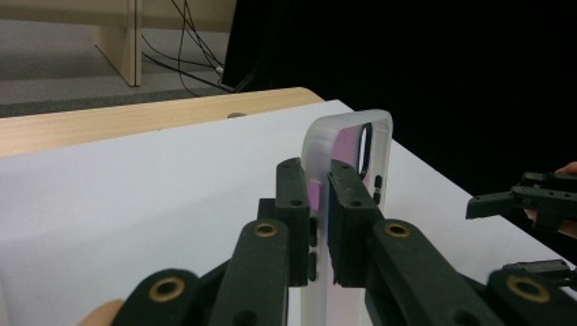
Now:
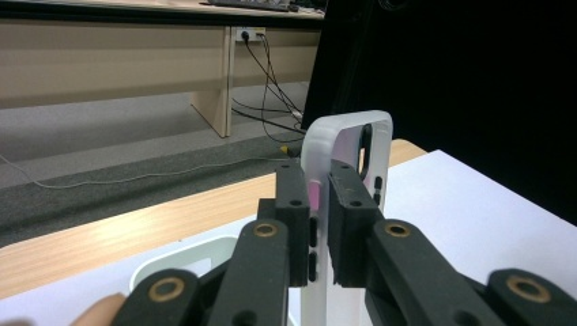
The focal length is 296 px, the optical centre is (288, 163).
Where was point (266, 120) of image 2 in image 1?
[184, 72]
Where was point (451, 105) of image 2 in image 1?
[367, 66]
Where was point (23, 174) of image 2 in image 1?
out of view
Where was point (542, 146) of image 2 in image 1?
[440, 111]
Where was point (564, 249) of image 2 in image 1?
[430, 196]
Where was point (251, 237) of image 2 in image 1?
on the gripper
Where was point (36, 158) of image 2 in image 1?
out of view
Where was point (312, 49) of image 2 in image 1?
out of view
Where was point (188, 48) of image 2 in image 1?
out of view
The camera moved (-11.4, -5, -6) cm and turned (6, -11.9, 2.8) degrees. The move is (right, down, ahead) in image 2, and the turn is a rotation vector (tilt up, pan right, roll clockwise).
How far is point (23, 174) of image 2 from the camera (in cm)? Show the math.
In image 1: out of view, so can't triangulate
Depth ≈ 137.8 cm
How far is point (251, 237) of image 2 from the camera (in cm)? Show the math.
In image 1: it moves with the camera, so can't triangulate
Depth ≈ 7.0 cm
